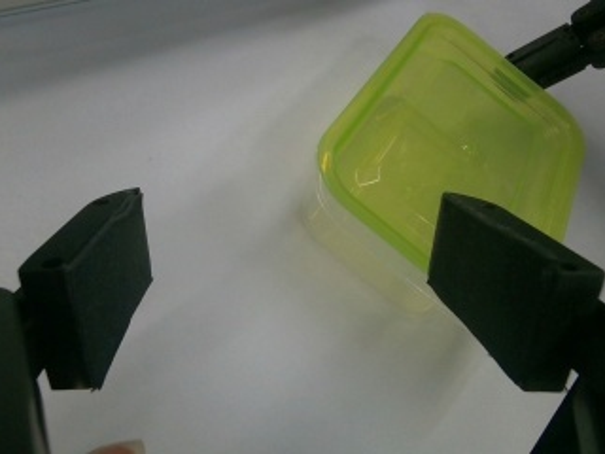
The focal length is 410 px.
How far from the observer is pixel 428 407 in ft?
0.610

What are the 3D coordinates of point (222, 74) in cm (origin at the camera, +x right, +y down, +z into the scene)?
(-4.3, -8.1, 21.5)

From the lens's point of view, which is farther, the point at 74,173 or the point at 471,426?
the point at 471,426

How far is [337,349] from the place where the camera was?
0.179m

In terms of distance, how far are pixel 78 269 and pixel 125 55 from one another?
6.50 inches

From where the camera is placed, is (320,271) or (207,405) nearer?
(207,405)

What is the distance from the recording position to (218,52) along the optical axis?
22.0 centimetres

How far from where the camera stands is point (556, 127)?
0.246 meters

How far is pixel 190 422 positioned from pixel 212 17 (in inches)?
8.19

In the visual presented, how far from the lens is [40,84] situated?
16.9 cm

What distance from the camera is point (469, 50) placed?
241mm

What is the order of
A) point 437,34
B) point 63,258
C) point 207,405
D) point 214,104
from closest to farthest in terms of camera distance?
point 63,258, point 207,405, point 214,104, point 437,34

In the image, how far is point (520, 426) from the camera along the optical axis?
7.99 inches

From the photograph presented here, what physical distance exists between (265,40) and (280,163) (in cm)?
8.4

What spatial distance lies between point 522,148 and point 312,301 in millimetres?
161

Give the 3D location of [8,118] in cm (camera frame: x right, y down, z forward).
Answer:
(-12.2, -4.5, 15.7)

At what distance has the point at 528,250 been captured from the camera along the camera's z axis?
0.082 meters

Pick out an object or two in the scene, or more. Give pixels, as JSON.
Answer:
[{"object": "container", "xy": [450, 159]}]
